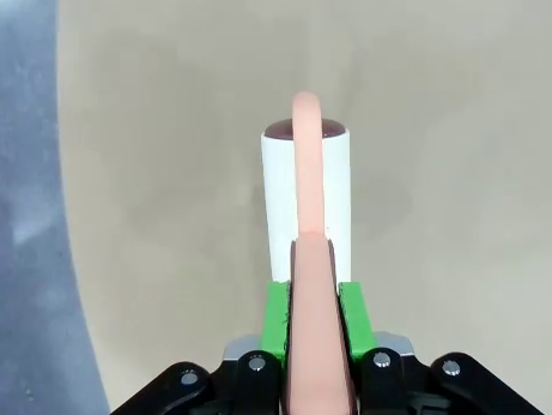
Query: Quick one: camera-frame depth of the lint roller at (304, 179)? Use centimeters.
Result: I'd say 16.7 cm.
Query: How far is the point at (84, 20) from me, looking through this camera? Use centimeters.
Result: Its depth is about 25.4 cm.
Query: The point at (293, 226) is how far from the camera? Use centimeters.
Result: Approximately 19.3 cm.
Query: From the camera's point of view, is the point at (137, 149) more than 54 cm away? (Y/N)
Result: N
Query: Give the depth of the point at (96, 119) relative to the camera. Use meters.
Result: Estimated at 0.270 m.
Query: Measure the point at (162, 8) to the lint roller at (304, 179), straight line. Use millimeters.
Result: Close to 176 mm.
